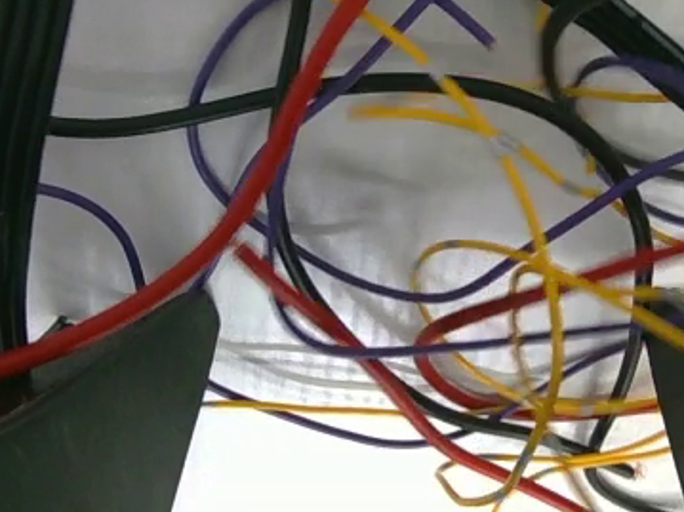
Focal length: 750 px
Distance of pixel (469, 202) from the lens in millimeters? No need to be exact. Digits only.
141
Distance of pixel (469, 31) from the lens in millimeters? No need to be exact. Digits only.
122
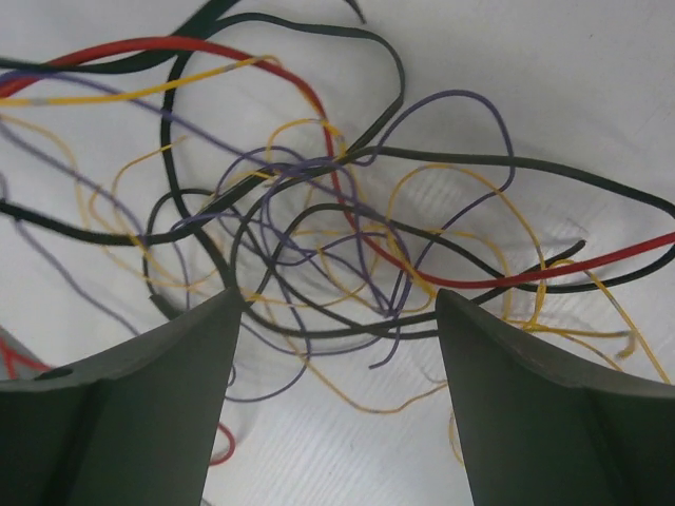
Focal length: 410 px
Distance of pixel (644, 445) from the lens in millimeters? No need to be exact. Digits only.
52
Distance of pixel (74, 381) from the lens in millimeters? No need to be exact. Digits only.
72
